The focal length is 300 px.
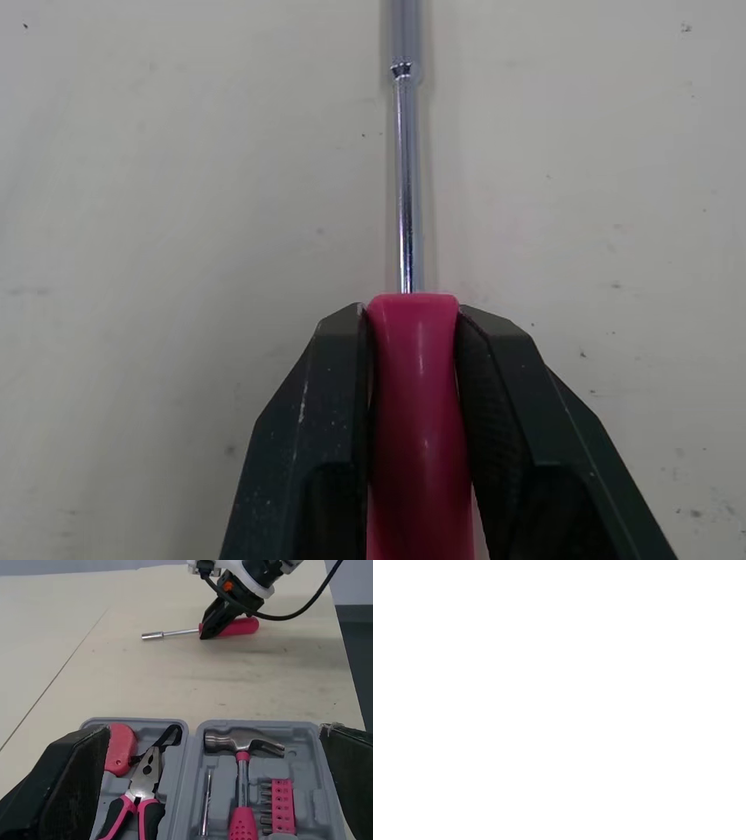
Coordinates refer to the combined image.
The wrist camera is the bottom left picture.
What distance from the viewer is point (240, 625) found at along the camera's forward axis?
433mm

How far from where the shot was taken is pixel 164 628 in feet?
1.606

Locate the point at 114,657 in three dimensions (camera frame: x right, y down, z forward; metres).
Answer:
(-0.107, -0.062, 0.453)

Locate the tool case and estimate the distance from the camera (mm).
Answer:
(309, 795), 240 mm

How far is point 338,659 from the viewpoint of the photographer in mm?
378

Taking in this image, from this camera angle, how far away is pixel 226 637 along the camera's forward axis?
0.445m

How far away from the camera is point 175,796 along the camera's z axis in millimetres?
250

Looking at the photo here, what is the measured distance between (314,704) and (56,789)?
31.5 cm

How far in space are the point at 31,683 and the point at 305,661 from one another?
1.253 ft

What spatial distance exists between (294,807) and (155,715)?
0.182 meters

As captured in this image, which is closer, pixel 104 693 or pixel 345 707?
pixel 345 707

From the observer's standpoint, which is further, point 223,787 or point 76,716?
point 76,716

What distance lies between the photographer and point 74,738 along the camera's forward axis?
0.268 feet

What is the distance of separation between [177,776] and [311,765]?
11.8cm

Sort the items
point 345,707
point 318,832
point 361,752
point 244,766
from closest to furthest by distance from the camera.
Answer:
1. point 361,752
2. point 318,832
3. point 244,766
4. point 345,707

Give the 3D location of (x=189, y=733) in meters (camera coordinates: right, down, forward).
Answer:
(0.004, 0.036, 0.326)

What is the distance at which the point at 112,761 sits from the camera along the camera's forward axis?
0.284m

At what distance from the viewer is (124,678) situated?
1.357ft
